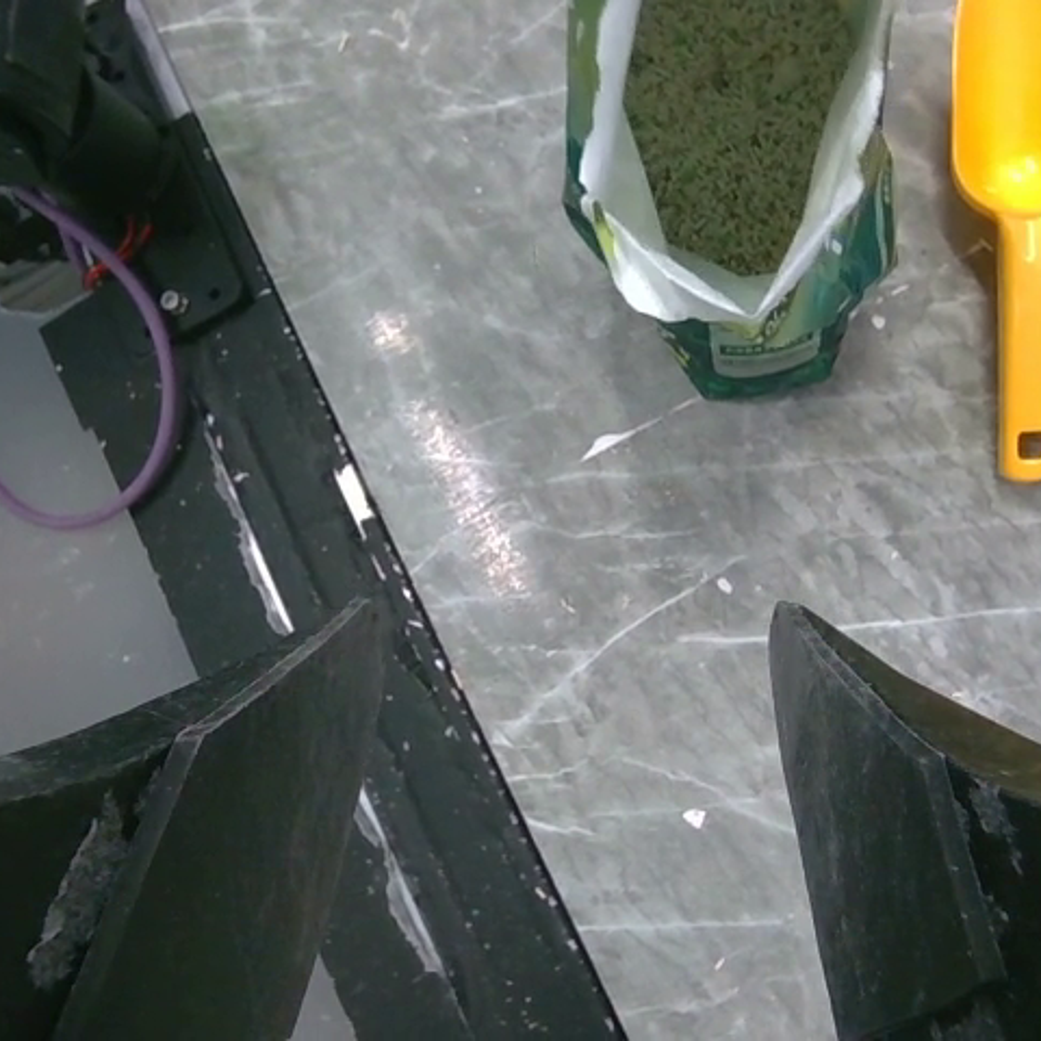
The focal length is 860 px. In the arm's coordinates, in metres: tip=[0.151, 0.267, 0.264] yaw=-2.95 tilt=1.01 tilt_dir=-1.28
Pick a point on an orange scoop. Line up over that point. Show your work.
Orange scoop: at (1029, 142)
Going straight down, the gripper lands at: (684, 626)
Error right in the picture ≈ 0.156 m
Error up in the picture ≈ 0.211 m
Picture right, in the arm's axes = (cos(yaw), sin(yaw)) = (cos(-2.95), sin(-2.95)) = (-0.982, -0.190)
Picture up, in the arm's axes = (-sin(yaw), cos(yaw)) = (0.190, -0.982)
Move = error right × picture right + error up × picture up = 0.156 × (-0.982, -0.190) + 0.211 × (0.190, -0.982) = (-0.113, -0.237) m
Target = tip + move = (0.151, 0.267) + (-0.113, -0.237) = (0.038, 0.030) m
Length of the move = √((-0.113)² + (-0.237)²) = 0.263 m
Lined up already (within 0.02 m)? 0.263 ≥ 0.02, so no
